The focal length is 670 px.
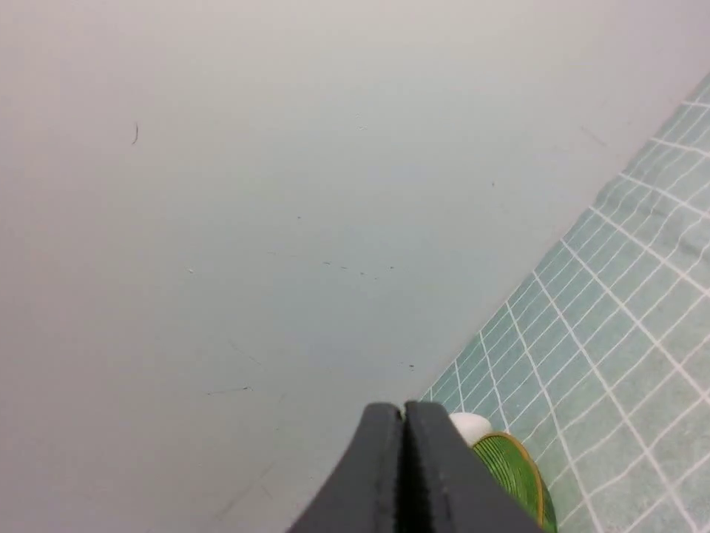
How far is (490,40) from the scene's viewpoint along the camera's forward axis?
68.2cm

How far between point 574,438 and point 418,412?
1.336 ft

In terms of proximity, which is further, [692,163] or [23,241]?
[23,241]

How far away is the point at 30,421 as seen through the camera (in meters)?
0.804

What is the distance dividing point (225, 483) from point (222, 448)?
53 mm

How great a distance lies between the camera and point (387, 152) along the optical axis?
2.358 ft

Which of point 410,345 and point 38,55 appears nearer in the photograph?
point 38,55

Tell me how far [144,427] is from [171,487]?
3.62 inches

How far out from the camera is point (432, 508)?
0.082 meters

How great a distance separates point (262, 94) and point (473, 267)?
0.302 metres

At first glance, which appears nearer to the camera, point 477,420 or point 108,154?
point 477,420

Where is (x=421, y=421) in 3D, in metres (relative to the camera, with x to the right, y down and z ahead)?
(0.010, 0.024, 0.104)

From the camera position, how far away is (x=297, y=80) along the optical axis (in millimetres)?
685

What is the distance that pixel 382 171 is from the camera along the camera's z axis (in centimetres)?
72.6

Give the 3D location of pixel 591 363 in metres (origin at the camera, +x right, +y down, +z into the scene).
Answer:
(0.187, 0.077, 0.523)

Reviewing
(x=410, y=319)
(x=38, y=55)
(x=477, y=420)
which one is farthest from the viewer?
(x=410, y=319)

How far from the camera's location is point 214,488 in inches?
33.59

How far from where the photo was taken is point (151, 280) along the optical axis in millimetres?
751

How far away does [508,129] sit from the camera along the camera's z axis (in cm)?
71.8

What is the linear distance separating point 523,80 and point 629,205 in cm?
17.0

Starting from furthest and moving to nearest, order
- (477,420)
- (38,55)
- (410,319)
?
(410,319) > (38,55) > (477,420)

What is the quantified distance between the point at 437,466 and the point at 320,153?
25.28 inches

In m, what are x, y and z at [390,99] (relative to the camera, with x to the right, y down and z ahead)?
(0.037, -0.173, 0.698)
